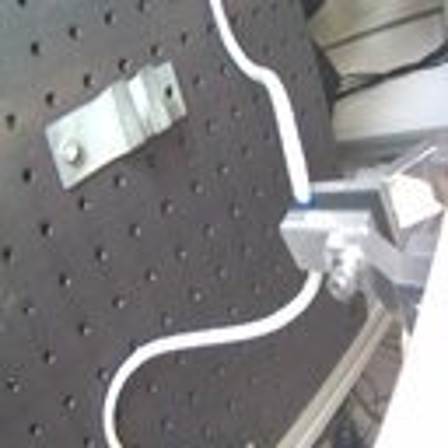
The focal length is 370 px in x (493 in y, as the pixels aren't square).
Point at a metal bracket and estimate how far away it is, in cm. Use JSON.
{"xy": [106, 127], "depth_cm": 20.9}
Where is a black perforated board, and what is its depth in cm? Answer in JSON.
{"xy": [176, 232], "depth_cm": 24.3}
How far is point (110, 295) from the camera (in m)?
0.22
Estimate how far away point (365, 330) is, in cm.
38.0
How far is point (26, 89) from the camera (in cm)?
18.3
